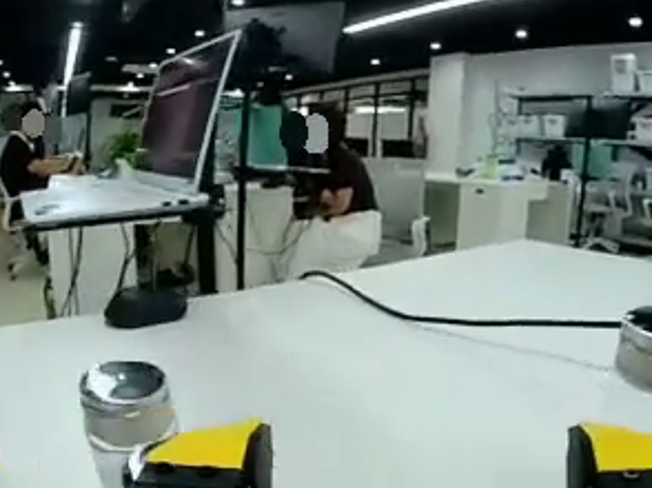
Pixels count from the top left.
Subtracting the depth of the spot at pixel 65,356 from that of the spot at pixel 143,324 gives 0.3 feet.
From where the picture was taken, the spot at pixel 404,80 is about 16.9 feet away.
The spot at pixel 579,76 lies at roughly 14.2 feet from the camera.
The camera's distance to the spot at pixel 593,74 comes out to 13.9 feet.
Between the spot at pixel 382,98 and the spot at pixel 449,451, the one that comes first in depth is the spot at pixel 449,451.
